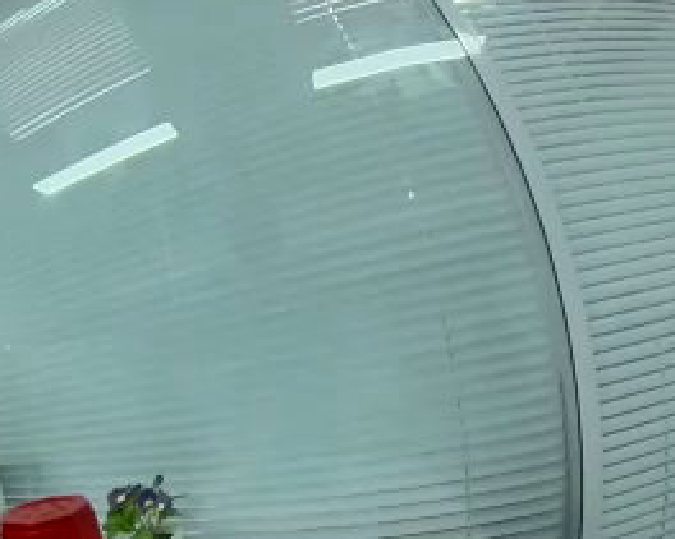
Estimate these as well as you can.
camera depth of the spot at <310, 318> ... 0.54 m
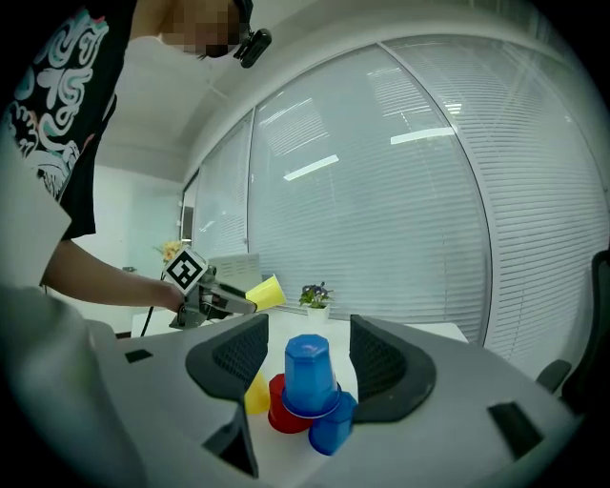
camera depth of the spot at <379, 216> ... 0.47 m
